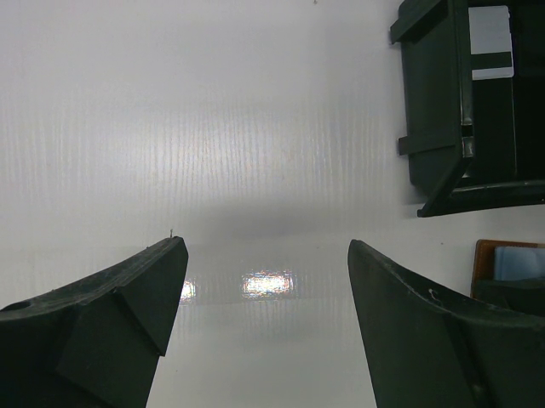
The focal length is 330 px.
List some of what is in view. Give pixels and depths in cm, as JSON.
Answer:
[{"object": "worktop", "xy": [213, 127], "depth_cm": 25.3}]

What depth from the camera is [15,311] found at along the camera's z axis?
65mm

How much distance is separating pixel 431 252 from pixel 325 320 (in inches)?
4.22

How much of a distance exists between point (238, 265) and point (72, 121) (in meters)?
0.162

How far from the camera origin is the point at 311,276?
0.271 meters

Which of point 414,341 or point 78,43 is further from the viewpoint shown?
point 78,43

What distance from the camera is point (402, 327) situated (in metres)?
0.083

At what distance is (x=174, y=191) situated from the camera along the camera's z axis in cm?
25.3

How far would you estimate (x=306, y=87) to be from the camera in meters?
0.261

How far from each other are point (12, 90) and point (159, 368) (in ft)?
0.763

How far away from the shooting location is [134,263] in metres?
0.106

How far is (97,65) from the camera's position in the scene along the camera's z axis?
9.48 inches

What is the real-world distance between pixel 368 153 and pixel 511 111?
0.425 ft

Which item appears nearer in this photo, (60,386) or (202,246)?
(60,386)

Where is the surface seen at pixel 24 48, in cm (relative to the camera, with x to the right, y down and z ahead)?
(-17.9, -11.4, 23.5)

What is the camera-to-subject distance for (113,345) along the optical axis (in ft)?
0.278

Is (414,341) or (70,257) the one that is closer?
(414,341)

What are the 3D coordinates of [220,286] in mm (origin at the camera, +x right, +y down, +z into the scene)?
(-44, 63, 261)
